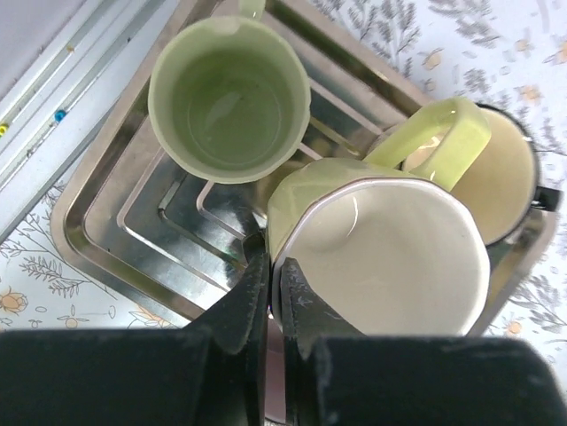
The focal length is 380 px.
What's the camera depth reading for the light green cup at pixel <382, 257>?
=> about 0.182 meters
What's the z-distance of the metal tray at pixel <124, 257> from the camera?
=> about 0.298 meters
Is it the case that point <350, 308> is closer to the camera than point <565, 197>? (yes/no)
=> yes
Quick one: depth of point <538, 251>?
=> about 0.331 meters
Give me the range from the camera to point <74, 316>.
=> about 0.301 meters
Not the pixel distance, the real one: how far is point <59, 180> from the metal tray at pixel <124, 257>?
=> about 0.076 meters
